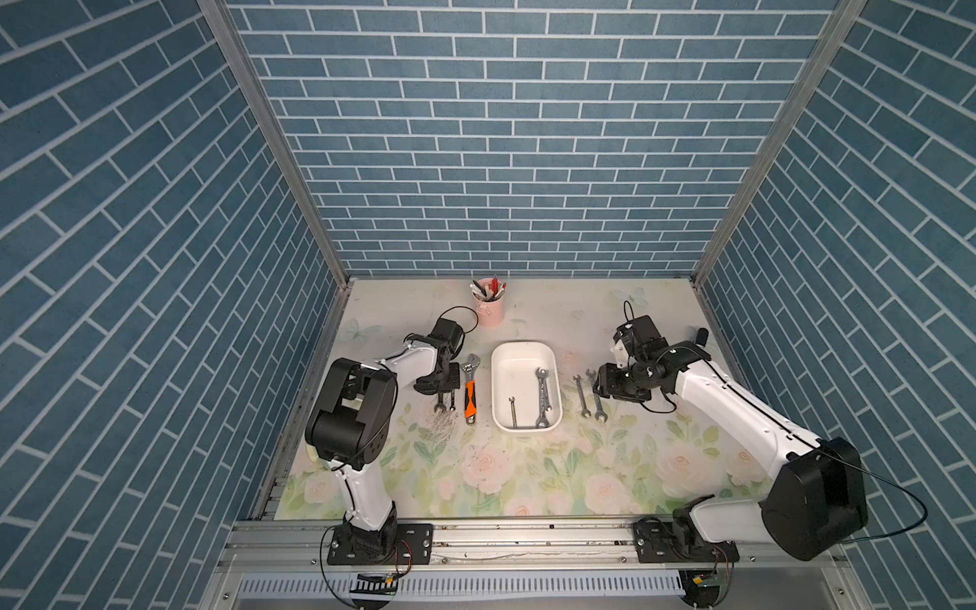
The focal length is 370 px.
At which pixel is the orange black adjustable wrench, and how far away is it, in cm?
(473, 361), 101.9 cm
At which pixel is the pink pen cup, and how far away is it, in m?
(486, 313), 1.045 m
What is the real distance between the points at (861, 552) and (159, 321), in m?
1.313
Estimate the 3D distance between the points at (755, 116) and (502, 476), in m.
1.015
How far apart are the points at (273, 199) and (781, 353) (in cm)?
128.9
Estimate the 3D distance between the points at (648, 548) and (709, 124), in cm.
94.9
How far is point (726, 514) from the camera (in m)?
0.570
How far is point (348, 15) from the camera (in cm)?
73.0
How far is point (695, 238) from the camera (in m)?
1.157
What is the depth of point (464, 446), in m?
0.880
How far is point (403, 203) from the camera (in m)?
1.049
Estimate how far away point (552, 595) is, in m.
0.702
